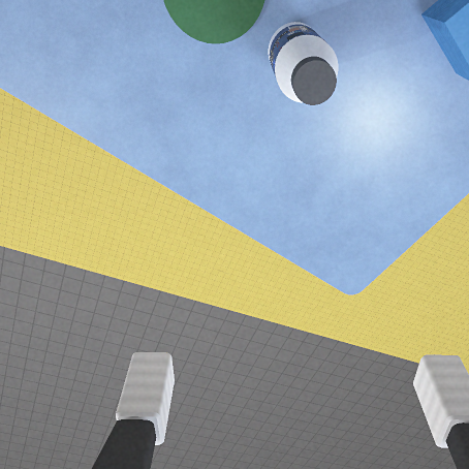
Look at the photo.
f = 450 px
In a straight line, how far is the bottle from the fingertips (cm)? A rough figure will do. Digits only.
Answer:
26
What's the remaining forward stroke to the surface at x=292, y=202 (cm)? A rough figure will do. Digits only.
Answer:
38
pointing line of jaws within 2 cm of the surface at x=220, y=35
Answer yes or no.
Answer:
No.
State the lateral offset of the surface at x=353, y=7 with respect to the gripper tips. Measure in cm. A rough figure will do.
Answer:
right: 8
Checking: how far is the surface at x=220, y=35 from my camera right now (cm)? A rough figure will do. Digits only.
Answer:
39
